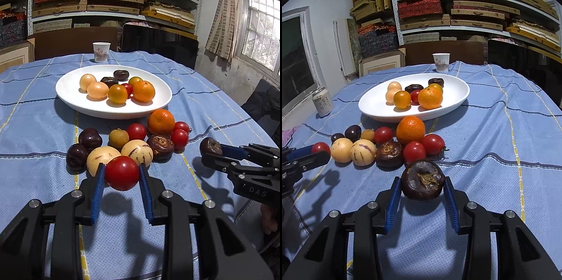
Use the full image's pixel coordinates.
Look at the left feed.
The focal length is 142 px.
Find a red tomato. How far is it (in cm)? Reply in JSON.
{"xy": [121, 176], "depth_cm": 10.6}
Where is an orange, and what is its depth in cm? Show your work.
Location: (143, 91)
Edge pixels: (132, 91), (155, 92)
Apparent size = √((155 − 132)² + (92 − 91)²) = 23 px
Real size ≈ 4.8 cm
Depth = focal length × real size / apparent size = 142 × 4.8 / 23 = 29.6 cm
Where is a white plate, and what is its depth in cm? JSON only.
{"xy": [70, 93], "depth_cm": 28.9}
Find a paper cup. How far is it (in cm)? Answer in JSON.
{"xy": [101, 52], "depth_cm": 49.7}
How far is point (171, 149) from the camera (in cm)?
18.8
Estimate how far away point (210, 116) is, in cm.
30.4
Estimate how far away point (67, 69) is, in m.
0.46
